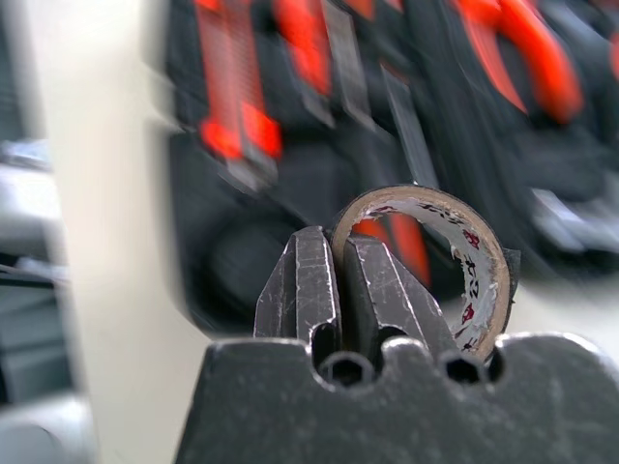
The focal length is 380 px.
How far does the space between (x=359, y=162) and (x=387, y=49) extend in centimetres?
6.6

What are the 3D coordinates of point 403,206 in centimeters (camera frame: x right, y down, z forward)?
(2.8, -0.7, 10.9)

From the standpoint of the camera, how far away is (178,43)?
0.679ft

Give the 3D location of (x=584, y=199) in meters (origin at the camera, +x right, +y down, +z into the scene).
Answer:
(0.122, -0.013, 0.167)

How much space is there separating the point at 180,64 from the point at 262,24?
0.05 metres

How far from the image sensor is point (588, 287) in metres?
0.16

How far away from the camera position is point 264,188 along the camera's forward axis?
17.8 centimetres

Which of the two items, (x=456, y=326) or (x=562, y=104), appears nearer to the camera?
(x=456, y=326)

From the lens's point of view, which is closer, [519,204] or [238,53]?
[519,204]

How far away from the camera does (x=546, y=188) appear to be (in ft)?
0.55

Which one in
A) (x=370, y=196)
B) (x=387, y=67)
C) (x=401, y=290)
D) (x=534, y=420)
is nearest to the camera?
(x=534, y=420)

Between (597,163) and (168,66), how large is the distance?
21.4cm

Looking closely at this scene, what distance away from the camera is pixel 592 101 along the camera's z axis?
18.1 centimetres

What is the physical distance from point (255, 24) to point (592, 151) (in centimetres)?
17.8

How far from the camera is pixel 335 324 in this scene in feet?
0.20

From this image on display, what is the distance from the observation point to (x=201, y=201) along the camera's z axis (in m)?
0.18

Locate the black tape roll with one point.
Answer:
(473,253)

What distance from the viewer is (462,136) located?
6.83 inches
